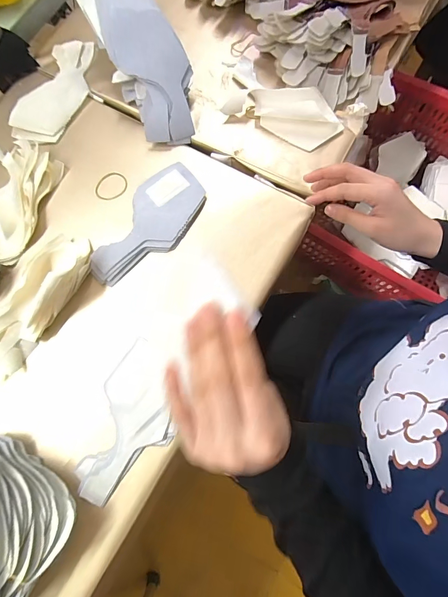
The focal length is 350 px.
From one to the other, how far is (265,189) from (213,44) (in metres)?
0.27

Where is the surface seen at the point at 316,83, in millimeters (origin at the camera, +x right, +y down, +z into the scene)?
(135, -315, 487)

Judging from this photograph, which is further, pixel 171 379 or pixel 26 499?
pixel 26 499

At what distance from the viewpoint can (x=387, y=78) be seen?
1.630ft

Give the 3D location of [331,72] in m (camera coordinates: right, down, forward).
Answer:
(0.152, -0.323, 0.473)

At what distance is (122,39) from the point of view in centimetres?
45.3

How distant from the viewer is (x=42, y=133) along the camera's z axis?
50.1cm

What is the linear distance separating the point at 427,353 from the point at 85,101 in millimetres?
572

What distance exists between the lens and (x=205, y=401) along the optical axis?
22.5 cm

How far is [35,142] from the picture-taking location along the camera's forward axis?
491mm

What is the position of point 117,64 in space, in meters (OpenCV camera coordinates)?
(-0.151, -0.334, 0.467)

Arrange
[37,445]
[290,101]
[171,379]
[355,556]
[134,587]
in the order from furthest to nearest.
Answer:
[134,587]
[290,101]
[37,445]
[355,556]
[171,379]

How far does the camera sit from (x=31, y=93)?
1.673ft

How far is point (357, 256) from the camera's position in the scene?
613 mm

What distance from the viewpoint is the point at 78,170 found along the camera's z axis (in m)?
0.51

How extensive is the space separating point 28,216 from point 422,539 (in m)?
0.52

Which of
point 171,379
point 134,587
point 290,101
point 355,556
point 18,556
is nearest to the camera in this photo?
point 171,379

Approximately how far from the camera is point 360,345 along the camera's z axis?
44.6cm

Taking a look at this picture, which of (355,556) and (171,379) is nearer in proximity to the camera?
(171,379)

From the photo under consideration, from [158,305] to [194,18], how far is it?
1.622 ft

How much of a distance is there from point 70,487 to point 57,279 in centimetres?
23.8

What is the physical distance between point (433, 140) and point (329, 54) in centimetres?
46.6

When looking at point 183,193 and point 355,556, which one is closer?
point 355,556
